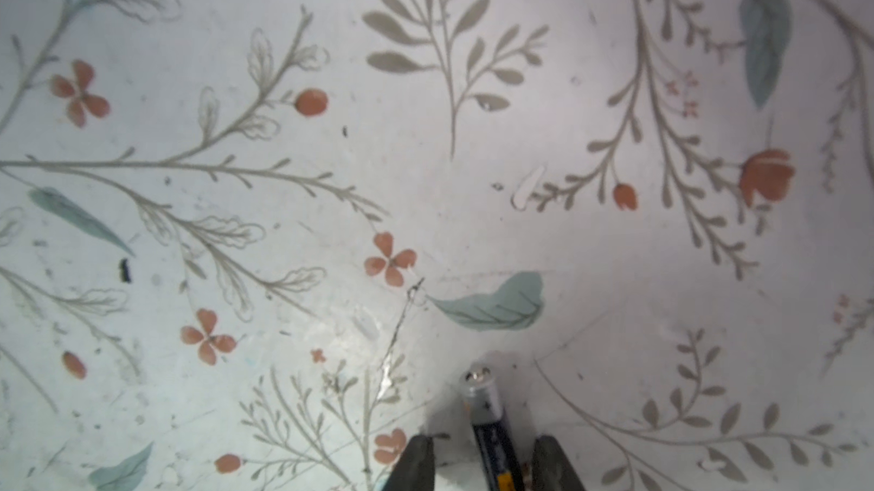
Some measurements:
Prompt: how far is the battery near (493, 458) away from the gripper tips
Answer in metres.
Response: 0.004 m.

